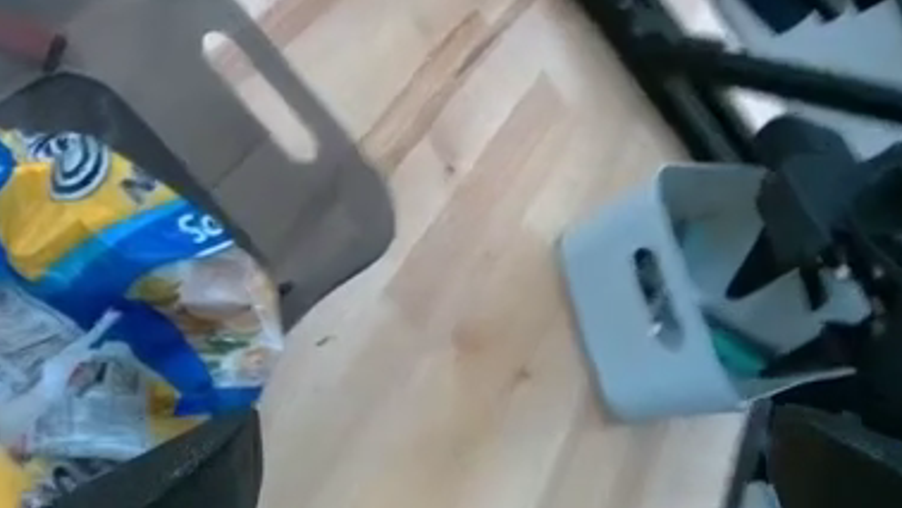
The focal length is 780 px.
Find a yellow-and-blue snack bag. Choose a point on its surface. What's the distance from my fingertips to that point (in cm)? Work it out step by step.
Where the fingertips would meet: at (519, 438), depth ≈ 11.0 cm
Yellow-and-blue snack bag: at (103, 304), depth ≈ 19.1 cm
Ahead = object depth − fingertip depth = 19.1 − 11.0 = 8.1 cm
Right of the fingertips ≈ -9.6 cm
Down from the fingertips ≈ -1.9 cm
Straight-line distance = √(ahead² + right² + down²) = √(8.1² + (-9.6)² + (-1.9)²) = 12.7 cm
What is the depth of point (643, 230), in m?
0.41
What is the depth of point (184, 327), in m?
0.21
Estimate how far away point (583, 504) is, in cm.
42.3
